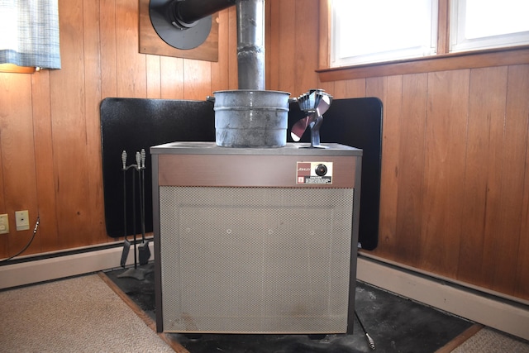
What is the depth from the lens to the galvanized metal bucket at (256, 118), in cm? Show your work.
Edges: (214, 118), (288, 118)
Physical span parallel to the image plane ≈ 27.7 cm
Apparent span = 288 − 214 = 74 px
Focal length ≈ 430 px
Depth = focal length × physical span / apparent span = 430 × 27.7 / 74 = 161.0 cm
